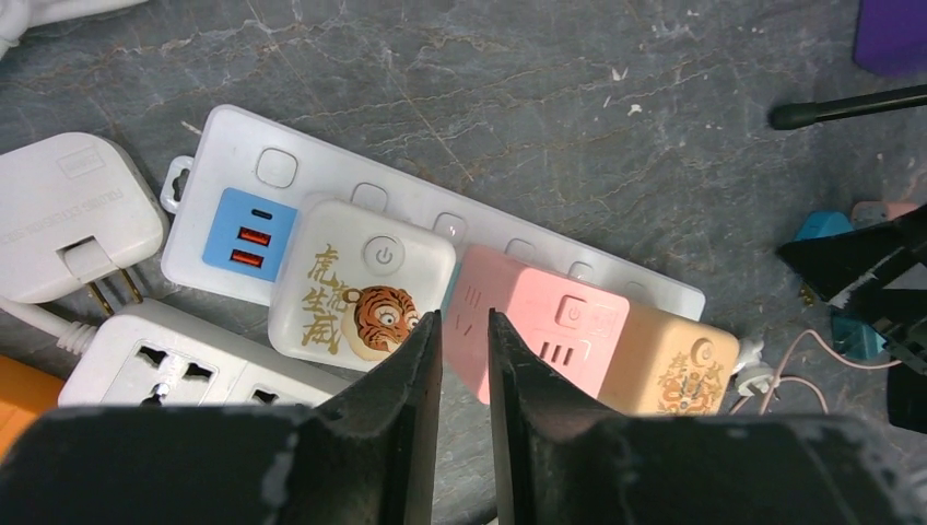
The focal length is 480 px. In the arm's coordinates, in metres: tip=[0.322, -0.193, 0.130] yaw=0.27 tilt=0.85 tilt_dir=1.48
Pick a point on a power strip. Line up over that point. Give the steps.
Power strip: pixel (328, 164)
Going straight down, the gripper lands at: (387, 277)
Gap right in the picture ≈ -0.032 m
Gap up in the picture ≈ 0.057 m
Picture right, in the arm's axes = (cos(yaw), sin(yaw)) = (cos(0.27), sin(0.27)) = (0.964, 0.267)
Picture up, in the arm's axes = (-sin(yaw), cos(yaw)) = (-0.267, 0.964)
Move = gap right × picture right + gap up × picture up = -0.032 × (0.964, 0.267) + 0.057 × (-0.267, 0.964) = (-0.046, 0.046) m
Target = tip + move = (0.322, -0.193) + (-0.046, 0.046) = (0.276, -0.147) m
Length of the move = √((-0.046)² + 0.046²) = 0.065 m
Lined up before moving (within 0.02 m)? 0.065 ≥ 0.02, so no
